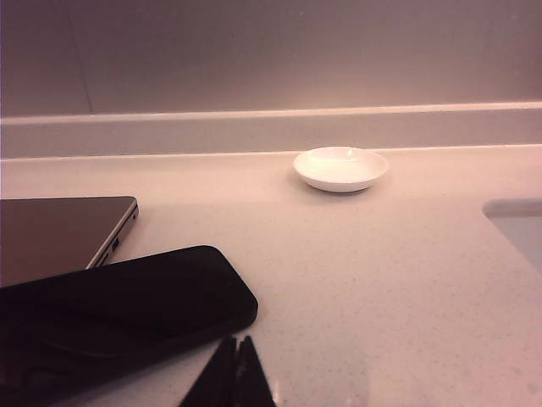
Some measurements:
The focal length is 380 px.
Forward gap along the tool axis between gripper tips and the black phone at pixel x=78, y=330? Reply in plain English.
8.4cm along the approach axis.
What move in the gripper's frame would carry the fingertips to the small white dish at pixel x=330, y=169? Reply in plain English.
Go 6.5cm right, 11.8cm down and 33.8cm forward.
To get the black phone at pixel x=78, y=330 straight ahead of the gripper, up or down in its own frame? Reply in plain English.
It's down.
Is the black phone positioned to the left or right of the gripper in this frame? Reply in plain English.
Left, judging by the image.
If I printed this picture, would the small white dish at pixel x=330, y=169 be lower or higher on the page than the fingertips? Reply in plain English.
The small white dish at pixel x=330, y=169 is higher in the picture.
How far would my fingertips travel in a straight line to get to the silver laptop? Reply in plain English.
Roughly 26.6cm.
